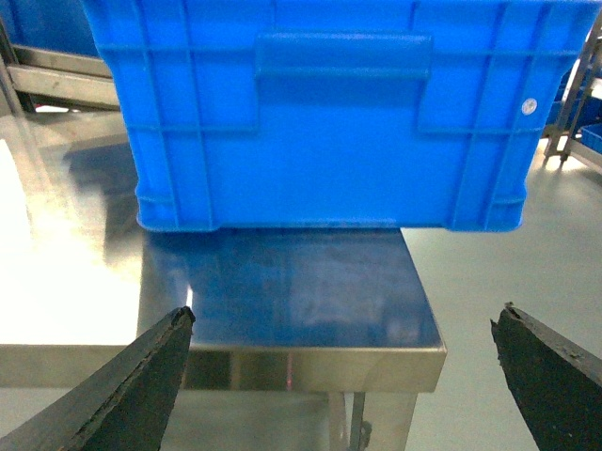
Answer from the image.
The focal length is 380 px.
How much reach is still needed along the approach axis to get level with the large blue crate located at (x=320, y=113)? 191 mm.
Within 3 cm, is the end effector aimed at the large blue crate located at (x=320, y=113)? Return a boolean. True
